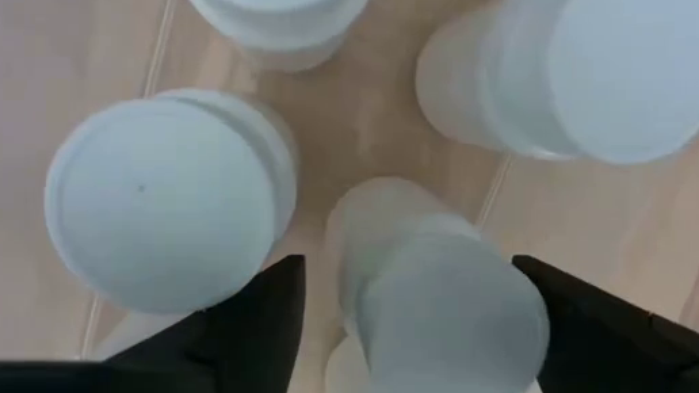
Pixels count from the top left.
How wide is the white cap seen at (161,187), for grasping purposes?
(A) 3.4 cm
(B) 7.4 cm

A

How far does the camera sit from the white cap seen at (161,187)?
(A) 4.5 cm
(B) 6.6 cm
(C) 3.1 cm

B

